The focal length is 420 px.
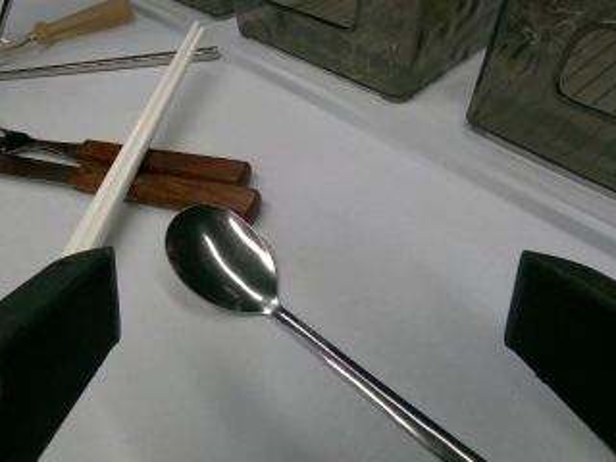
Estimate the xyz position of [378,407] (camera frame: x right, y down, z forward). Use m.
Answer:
(0.021, 0.055, 0.132)

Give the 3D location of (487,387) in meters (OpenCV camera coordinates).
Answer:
(0.056, 0.049, 0.135)

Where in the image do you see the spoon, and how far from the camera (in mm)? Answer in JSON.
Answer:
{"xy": [222, 260], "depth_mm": 157}

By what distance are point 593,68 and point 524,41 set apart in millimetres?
28

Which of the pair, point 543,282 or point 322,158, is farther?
point 322,158

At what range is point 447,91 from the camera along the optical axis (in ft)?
0.791

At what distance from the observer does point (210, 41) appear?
0.301 meters

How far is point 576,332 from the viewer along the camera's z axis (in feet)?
0.234

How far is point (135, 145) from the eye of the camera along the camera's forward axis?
0.198 metres

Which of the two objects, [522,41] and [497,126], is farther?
[497,126]

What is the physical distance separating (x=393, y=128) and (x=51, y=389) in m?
0.197

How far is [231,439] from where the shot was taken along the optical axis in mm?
126

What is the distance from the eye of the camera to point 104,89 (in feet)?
0.871

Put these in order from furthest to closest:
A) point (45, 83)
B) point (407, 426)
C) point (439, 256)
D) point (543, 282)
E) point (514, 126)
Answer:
point (45, 83) → point (514, 126) → point (439, 256) → point (407, 426) → point (543, 282)

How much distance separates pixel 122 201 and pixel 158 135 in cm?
6.2

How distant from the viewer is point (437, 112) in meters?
0.229

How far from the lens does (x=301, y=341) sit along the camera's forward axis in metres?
0.147

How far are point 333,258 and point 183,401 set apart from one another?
7.6cm
